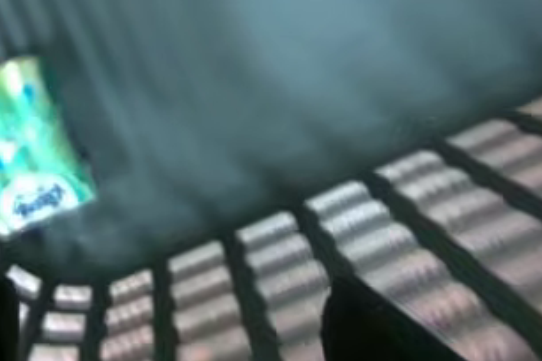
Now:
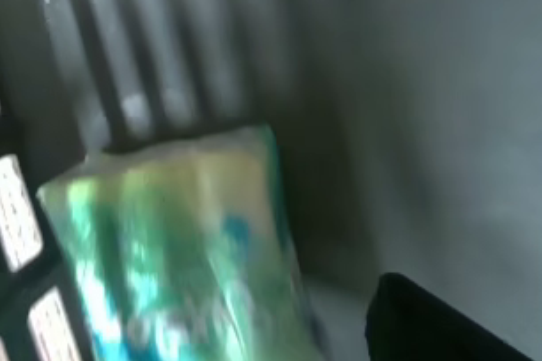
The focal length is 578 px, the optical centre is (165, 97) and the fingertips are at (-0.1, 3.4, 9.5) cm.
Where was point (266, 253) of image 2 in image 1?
[43, 100]
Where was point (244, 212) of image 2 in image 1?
[31, 83]
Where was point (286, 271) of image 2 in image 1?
[55, 108]
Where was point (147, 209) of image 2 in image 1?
out of view
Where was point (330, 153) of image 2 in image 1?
[73, 60]
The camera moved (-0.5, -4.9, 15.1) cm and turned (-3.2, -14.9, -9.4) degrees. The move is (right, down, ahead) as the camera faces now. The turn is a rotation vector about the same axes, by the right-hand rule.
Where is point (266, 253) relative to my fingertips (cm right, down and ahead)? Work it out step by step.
Match in image 1: (43, 100)
Lens distortion: small
With the camera's turn undone = (43, 100) rotated by (3.2, 14.9, 9.4) degrees = (198, 61)
Disparity in y = 61 - 253 = -192 px
Pixels from centre = 61 - 97 = -36 px
Depth = (focal length * move down - pixels from centre * move ahead) / disparity = (578 * (-4.9) - (-36) * 15.1) / (-192) = (-2832.2 - (-543.6)) / (-192) = -2288.6 / (-192) = 11.9 cm
Right of the camera = (x - centre x) * depth / focal length = (266 - 165) * 11.9 / 578 = 2.1 cm
Down from the camera = (y - centre y) * depth / focal length = (253 - 97) * 11.9 / 578 = 3.2 cm
Offset = (right, down, depth) - fingertips = (2.1, 3.2, 11.9) - (-0.1, 3.4, 9.5) = (2.2, -0.2, 2.4) cm
If I closed now, would that point be between the fingertips? no
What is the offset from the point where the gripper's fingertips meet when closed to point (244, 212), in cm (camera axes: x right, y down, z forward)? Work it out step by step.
Match in image 1: (31, 83)
Lens distortion: small
With the camera's turn undone = (31, 83) rotated by (3.2, 14.9, 9.4) degrees = (189, 42)
Disparity in y = 42 - 212 = -170 px
Pixels from centre = 42 - 97 = -55 px
Depth = (focal length * move down - pixels from centre * move ahead) / disparity = (578 * (-4.9) - (-55) * 15.1) / (-170) = (-2832.2 - (-830.5)) / (-170) = -2001.7 / (-170) = 11.8 cm
Right of the camera = (x - centre x) * depth / focal length = (244 - 165) * 11.8 / 578 = 1.6 cm
Down from the camera = (y - centre y) * depth / focal length = (212 - 97) * 11.8 / 578 = 2.3 cm
Offset = (right, down, depth) - fingertips = (1.6, 2.3, 11.8) - (-0.1, 3.4, 9.5) = (1.7, -1.1, 2.3) cm
If I closed now, would that point be between the fingertips? no
